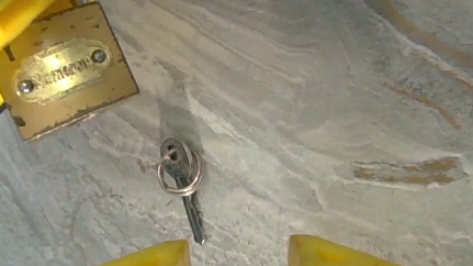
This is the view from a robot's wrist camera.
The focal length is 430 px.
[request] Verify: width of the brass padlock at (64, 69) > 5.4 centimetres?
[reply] no
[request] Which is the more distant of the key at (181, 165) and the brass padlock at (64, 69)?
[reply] the key
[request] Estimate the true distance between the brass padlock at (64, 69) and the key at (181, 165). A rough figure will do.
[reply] approx. 5 centimetres
